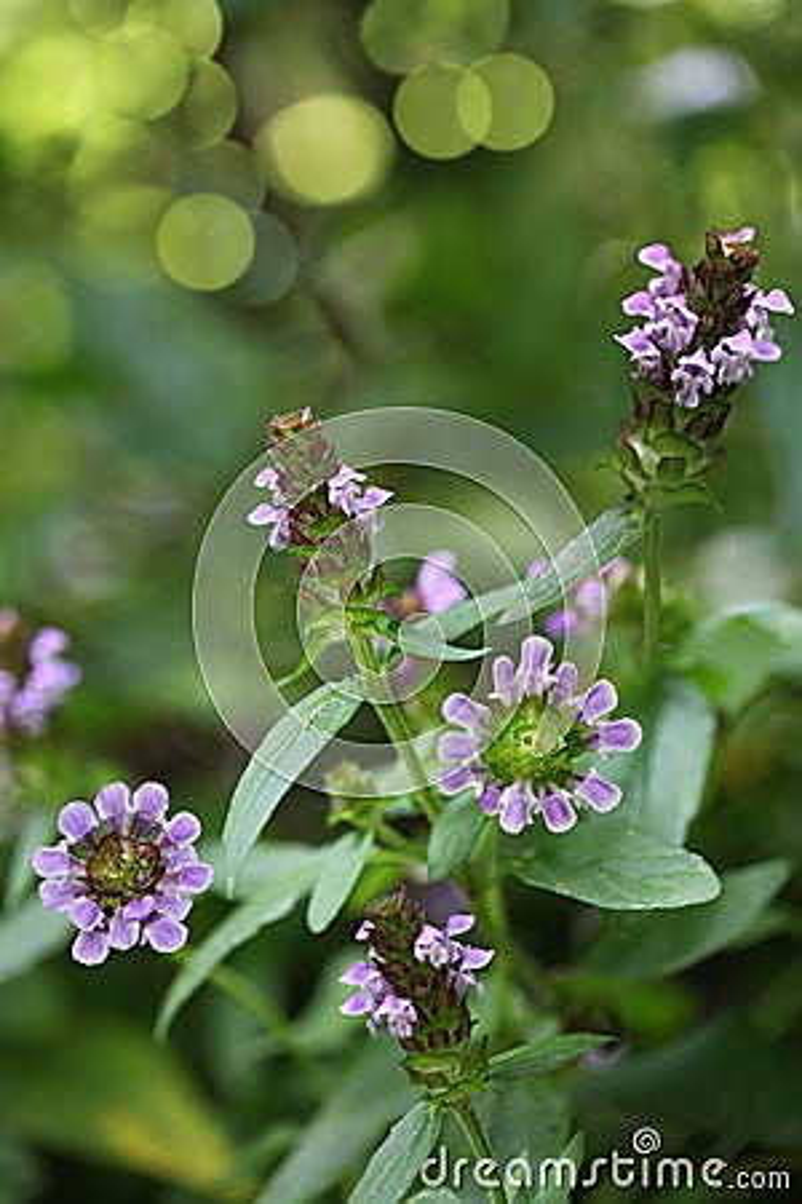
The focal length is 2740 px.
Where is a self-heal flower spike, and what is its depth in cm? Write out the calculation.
Position in the image: (536, 742)
Edges: (439, 779), (634, 721)
Span in pixels = √((634 − 439)² + (779 − 721)²) = 203 px
Actual span ≈ 2.9 cm
Depth = focal length × actual span / span in pixels = 2740 × 2.9 / 203 = 39.1 cm
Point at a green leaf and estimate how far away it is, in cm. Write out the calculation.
Position in the image: (613, 868)
Edges: (509, 852), (717, 884)
Span in pixels = √((717 − 509)² + (884 − 852)²) = 210 px
Actual span ≈ 3.1 cm
Depth = focal length × actual span / span in pixels = 2740 × 3.1 / 210 = 40.4 cm
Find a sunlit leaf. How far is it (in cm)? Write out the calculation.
Position in the image: (282, 766)
Edges: (228, 881), (343, 683)
Span in pixels = √((343 − 228)² + (881 − 683)²) = 229 px
Actual span ≈ 3.3 cm
Depth = focal length × actual span / span in pixels = 2740 × 3.3 / 229 = 39.5 cm
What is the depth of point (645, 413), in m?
0.400
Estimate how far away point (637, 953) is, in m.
0.473
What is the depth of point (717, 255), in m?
0.385
